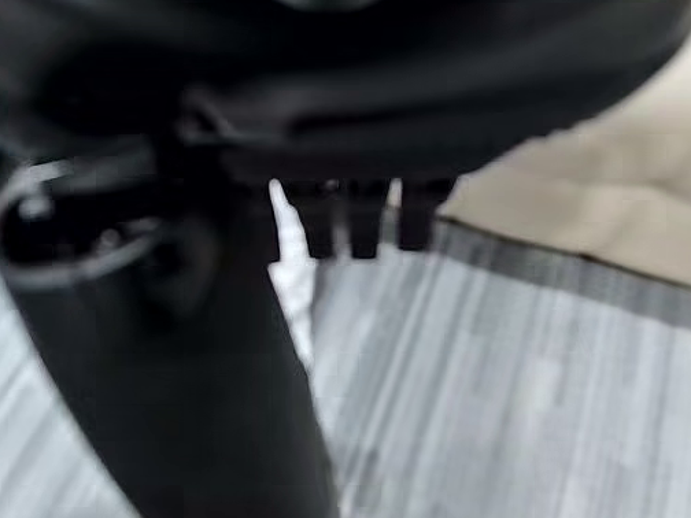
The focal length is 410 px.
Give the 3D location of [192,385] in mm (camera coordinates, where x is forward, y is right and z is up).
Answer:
(63, -23, -19)

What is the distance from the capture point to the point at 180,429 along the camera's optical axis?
0.06 meters

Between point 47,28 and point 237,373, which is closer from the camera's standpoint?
point 47,28

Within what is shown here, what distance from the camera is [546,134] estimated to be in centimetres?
6.0

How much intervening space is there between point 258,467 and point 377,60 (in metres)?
0.07

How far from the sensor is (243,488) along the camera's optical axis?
2.86 inches

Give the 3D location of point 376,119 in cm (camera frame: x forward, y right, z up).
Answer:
(5.4, 0.4, 1.8)

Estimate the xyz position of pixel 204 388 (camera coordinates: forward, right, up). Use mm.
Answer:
(64, -21, -20)

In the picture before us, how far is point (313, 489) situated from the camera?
82 mm

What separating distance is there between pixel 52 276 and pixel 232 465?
0.04 m

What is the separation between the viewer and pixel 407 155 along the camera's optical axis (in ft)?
0.20

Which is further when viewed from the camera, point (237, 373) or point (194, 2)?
point (237, 373)

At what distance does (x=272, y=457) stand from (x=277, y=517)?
0.048 ft

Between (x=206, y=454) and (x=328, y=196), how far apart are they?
0.07 metres

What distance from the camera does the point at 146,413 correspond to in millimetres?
62

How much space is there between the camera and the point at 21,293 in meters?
0.05

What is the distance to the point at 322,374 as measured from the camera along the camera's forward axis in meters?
0.61

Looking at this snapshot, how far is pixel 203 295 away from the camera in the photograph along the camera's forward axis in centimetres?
6.1

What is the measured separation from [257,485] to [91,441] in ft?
0.09

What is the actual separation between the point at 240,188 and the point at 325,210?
0.05 metres
